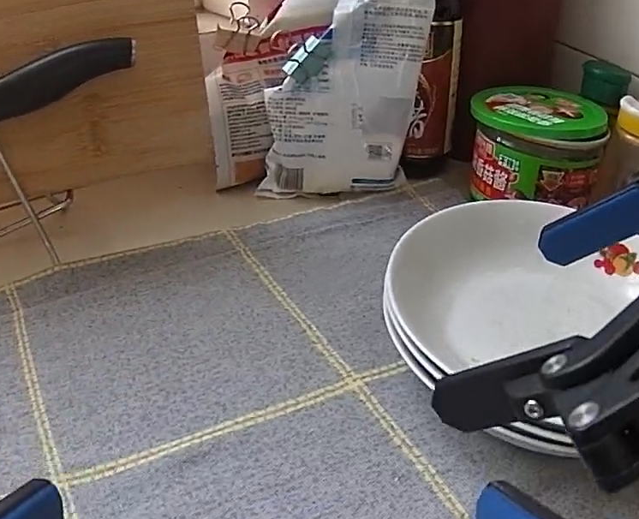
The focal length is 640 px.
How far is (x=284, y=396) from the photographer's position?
30.6 centimetres

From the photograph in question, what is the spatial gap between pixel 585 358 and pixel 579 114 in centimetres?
34.8

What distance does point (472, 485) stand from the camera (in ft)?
0.86

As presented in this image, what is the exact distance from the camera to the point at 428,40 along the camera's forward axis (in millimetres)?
445

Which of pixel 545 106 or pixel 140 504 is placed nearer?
pixel 140 504

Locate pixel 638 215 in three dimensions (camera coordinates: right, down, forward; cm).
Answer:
(12.1, -1.9, 22.3)

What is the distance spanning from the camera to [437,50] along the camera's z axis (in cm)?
45.0

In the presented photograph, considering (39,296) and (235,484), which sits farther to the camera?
(39,296)

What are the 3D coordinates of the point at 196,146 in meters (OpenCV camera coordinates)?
(-0.078, -0.074, 0.403)

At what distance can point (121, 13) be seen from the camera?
37.0 cm

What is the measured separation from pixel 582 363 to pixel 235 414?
19.3 cm

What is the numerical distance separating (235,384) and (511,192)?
0.808 feet

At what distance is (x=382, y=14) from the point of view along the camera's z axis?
0.42 m

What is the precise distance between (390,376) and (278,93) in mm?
222

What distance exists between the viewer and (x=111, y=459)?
26.8 centimetres

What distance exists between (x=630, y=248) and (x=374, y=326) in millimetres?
163

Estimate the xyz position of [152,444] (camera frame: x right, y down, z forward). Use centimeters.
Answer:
(-7.6, 8.4, 27.6)

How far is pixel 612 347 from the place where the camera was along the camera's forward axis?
0.13 meters

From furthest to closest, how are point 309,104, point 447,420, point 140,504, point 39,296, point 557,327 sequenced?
1. point 309,104
2. point 39,296
3. point 557,327
4. point 140,504
5. point 447,420

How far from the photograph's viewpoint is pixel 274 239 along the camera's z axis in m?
0.42

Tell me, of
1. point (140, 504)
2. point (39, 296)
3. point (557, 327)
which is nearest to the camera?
point (140, 504)

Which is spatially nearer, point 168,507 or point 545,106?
point 168,507

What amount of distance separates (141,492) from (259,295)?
0.15 meters
